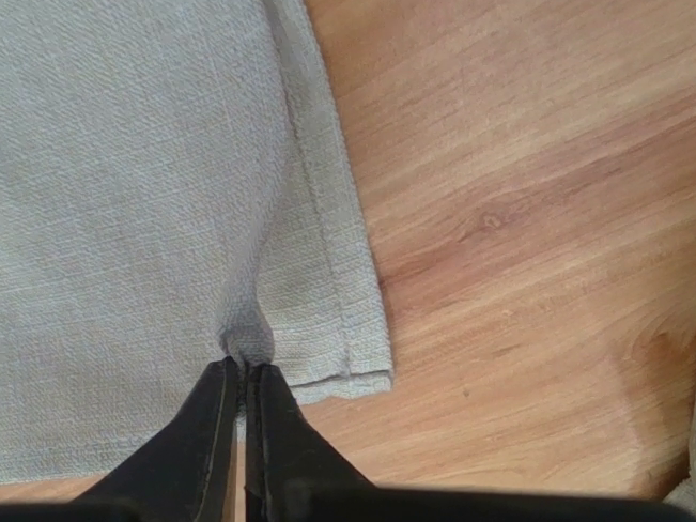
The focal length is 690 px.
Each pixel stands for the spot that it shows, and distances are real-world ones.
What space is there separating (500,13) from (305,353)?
0.094 m

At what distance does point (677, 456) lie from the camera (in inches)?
8.20

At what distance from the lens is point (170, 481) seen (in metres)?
0.080

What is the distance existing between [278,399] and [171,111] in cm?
7.7

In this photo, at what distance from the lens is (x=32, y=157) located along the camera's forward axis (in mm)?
161

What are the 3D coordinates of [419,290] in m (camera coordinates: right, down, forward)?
(0.018, 0.008, 0.182)

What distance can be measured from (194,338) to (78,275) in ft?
0.116

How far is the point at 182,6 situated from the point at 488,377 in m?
0.123

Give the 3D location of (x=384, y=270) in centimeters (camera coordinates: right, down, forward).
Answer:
(0.8, 0.3, 17.9)

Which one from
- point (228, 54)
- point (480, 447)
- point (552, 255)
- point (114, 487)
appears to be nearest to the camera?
point (114, 487)

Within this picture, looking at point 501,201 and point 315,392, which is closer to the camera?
point 501,201

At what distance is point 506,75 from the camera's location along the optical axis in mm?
158

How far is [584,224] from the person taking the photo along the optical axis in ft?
0.573

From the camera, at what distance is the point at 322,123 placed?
16.1 cm

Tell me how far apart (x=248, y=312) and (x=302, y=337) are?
0.016 m

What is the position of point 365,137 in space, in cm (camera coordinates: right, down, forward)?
(0.3, -2.8, 16.3)

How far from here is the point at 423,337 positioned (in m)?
0.189

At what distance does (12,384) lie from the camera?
192 mm

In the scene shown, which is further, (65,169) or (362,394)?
(362,394)

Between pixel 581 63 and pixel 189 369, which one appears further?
pixel 189 369

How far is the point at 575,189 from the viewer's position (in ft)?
0.560

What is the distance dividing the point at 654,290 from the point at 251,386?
0.359 feet

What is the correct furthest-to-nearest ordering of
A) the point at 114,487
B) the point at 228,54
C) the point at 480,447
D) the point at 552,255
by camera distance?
the point at 480,447, the point at 552,255, the point at 228,54, the point at 114,487
